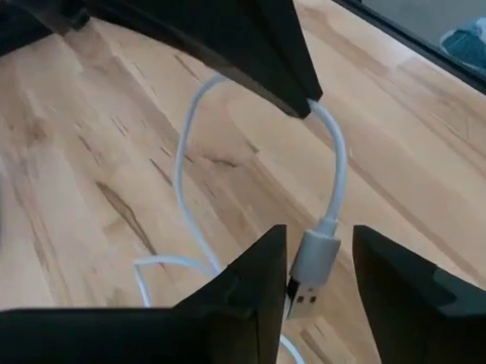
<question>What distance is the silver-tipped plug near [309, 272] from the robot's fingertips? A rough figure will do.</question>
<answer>1 cm</answer>
